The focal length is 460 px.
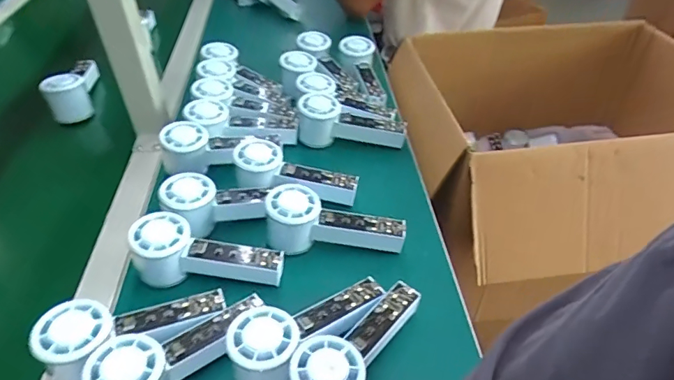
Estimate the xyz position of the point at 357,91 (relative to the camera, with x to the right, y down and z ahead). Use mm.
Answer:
(32, -152, 704)

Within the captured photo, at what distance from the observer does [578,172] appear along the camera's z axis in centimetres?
61.7

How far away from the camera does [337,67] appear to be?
0.75m

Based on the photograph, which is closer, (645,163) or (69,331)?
(69,331)

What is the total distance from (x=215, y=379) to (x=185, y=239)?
138 millimetres

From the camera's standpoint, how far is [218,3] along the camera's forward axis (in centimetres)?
105.4

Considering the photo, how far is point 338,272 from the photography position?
53.2cm

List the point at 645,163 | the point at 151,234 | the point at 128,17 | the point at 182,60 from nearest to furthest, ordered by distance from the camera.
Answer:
the point at 151,234 < the point at 128,17 < the point at 645,163 < the point at 182,60

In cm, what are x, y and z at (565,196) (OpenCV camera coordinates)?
(31.5, 0.9, 62.9)

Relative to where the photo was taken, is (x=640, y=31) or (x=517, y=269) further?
(x=640, y=31)

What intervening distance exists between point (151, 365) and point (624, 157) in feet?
2.04

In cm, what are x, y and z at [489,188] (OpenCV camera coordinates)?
(20.6, -0.1, 61.7)

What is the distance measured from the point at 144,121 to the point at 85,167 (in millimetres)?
201

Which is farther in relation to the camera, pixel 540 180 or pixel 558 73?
pixel 558 73

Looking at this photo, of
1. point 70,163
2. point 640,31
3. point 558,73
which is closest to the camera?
point 70,163

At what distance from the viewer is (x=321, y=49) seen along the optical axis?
760 mm

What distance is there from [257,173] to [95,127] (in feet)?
1.15

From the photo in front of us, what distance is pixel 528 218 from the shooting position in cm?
63.7

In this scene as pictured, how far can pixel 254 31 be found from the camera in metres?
1.01

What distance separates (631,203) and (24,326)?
103.6 cm

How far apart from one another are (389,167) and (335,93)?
137mm

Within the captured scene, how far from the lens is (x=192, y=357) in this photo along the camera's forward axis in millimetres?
379

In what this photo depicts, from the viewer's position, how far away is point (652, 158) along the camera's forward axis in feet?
2.02
